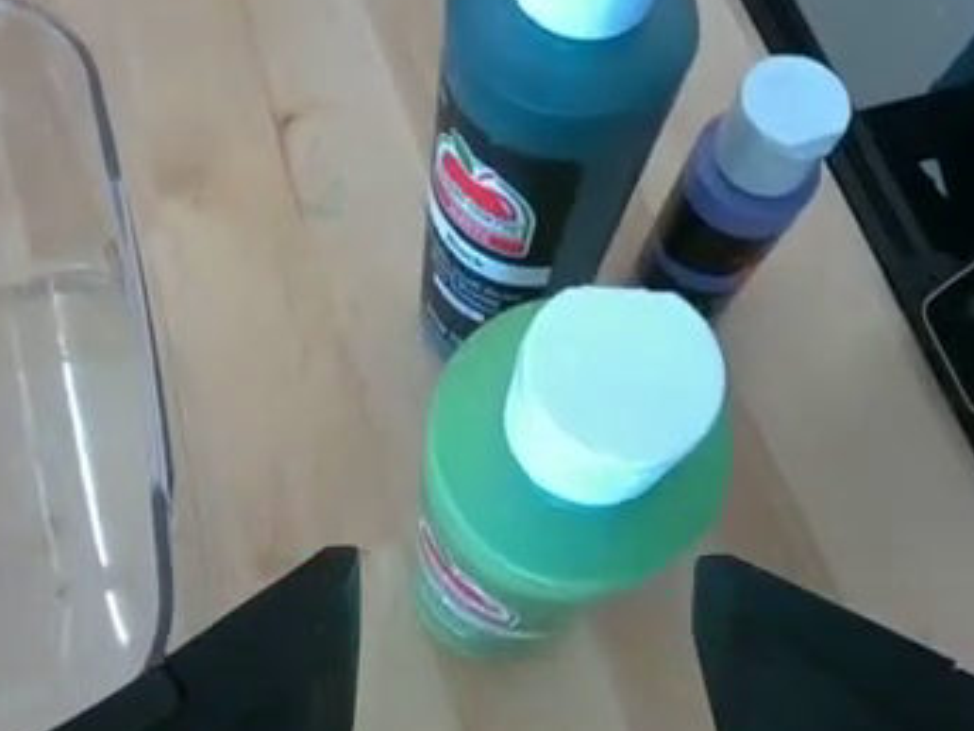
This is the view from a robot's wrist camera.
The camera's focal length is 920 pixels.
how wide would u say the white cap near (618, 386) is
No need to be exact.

Close to 1 inch.

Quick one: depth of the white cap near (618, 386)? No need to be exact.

Roughly 5 inches from the viewpoint.

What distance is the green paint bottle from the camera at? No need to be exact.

Roughly 5 inches.

